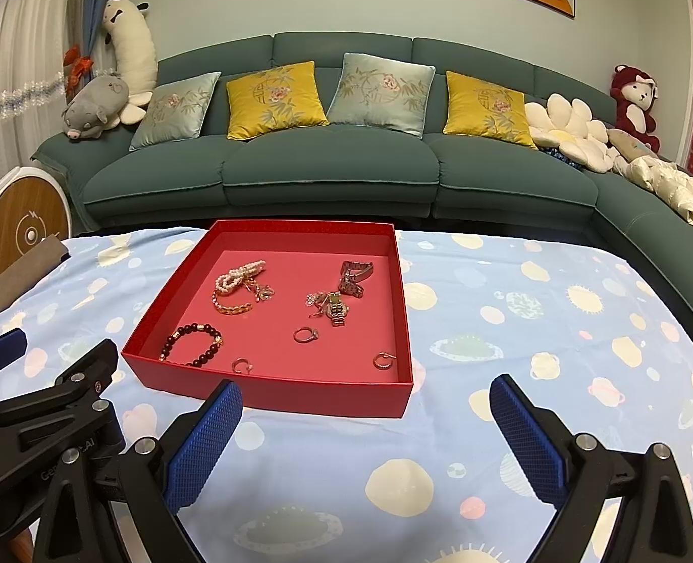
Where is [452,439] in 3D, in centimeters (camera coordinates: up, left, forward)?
(-12.2, -8.1, 20.9)

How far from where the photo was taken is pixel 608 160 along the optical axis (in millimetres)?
1079

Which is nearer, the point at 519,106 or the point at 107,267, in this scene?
the point at 107,267

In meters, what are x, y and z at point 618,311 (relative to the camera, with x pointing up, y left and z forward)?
(-0.041, -0.389, 0.318)

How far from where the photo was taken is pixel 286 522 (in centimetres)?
15.9

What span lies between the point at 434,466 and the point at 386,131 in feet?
3.80

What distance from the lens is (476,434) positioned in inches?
8.28

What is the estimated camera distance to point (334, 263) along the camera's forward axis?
40.1 centimetres

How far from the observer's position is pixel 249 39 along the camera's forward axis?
3.932ft

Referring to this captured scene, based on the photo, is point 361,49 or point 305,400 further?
point 361,49

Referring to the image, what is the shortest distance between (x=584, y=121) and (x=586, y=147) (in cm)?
25.0

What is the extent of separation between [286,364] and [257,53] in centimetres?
161.0

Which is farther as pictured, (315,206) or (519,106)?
(519,106)

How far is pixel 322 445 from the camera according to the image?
209mm

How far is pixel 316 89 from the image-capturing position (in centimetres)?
121.3

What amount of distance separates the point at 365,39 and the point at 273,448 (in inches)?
65.95

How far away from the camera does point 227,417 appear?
0.09m

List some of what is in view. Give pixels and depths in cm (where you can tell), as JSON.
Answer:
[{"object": "shallow red box", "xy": [272, 395], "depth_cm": 21.4}, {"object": "watch", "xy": [337, 307], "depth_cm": 31.1}, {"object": "gold chain bracelet", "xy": [232, 304]}, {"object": "dark bead bracelet", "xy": [193, 346]}, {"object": "pearl strand", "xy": [240, 273]}]
